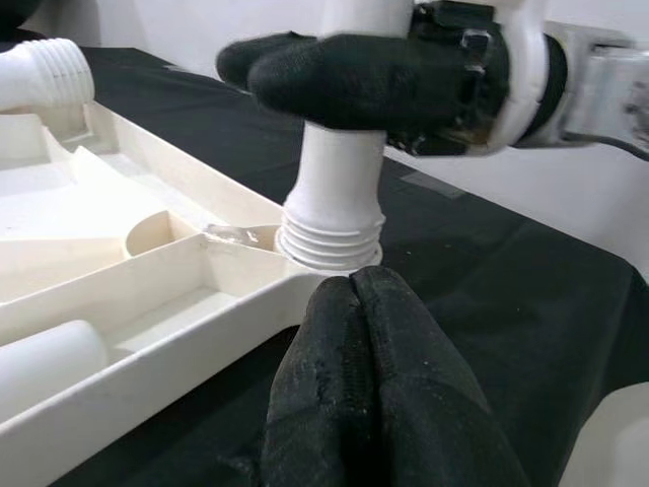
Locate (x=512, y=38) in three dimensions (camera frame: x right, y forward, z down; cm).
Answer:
(6.8, 15.3, -7.7)

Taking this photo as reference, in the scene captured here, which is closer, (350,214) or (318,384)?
(318,384)

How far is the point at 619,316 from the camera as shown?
0.297m

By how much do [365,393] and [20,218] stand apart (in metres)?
0.290

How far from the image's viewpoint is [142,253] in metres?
0.216

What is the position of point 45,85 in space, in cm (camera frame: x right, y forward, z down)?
(-24.1, 34.6, -13.5)

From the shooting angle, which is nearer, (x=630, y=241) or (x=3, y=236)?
(x=3, y=236)

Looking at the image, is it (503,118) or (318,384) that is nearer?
(318,384)

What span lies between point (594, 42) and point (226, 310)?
0.630 ft

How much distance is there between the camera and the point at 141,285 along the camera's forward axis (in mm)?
202

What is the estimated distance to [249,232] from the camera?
221mm

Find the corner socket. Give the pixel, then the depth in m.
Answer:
[330,245], 0.203 m

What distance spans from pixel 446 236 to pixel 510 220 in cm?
8.9

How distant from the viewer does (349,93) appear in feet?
0.419

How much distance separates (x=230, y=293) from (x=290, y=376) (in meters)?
0.172

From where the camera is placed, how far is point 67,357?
6.14 inches

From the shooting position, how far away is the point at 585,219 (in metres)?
0.380

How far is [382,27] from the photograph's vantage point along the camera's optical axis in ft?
0.470
